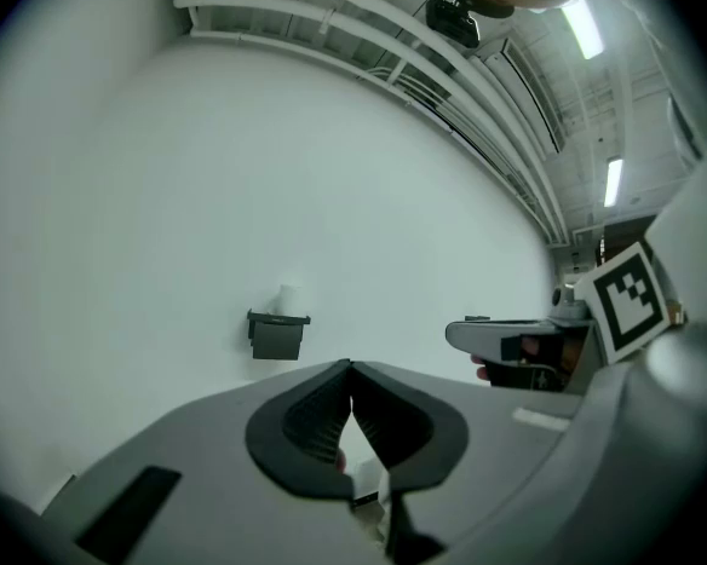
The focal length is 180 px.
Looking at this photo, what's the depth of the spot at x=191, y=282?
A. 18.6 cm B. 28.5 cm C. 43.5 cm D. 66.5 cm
C.

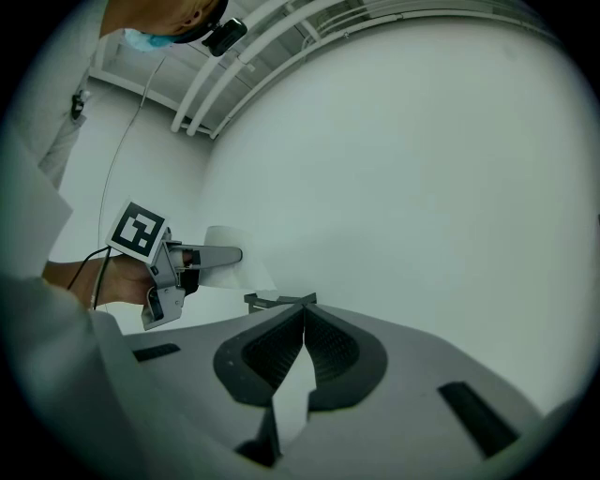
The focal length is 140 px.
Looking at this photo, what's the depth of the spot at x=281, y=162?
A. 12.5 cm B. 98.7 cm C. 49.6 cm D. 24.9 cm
C.

